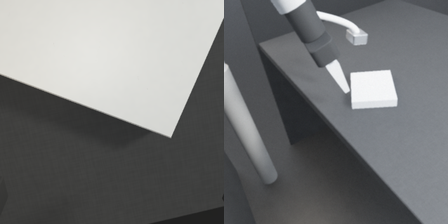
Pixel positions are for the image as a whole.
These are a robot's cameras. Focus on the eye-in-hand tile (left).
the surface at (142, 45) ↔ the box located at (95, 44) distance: 27 mm.
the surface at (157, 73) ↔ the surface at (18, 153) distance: 111 mm.
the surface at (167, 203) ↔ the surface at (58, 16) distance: 155 mm.
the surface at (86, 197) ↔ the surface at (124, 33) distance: 120 mm.
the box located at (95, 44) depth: 135 mm.
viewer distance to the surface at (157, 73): 142 mm.
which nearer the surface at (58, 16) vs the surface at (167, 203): The surface at (58, 16).
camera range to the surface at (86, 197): 179 mm.
